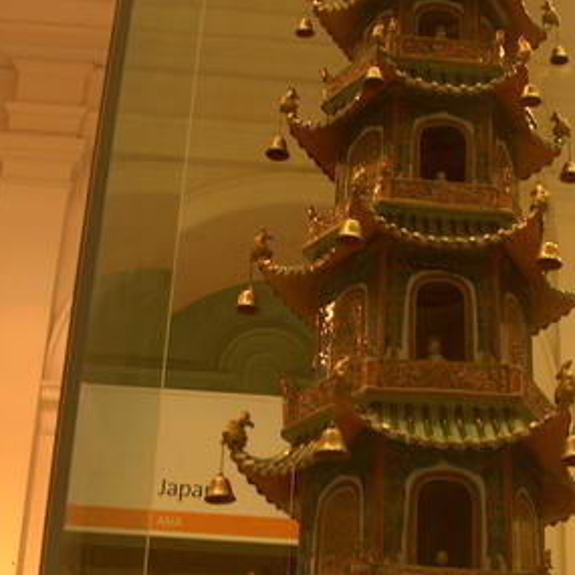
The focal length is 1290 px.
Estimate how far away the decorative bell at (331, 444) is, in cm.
158.9
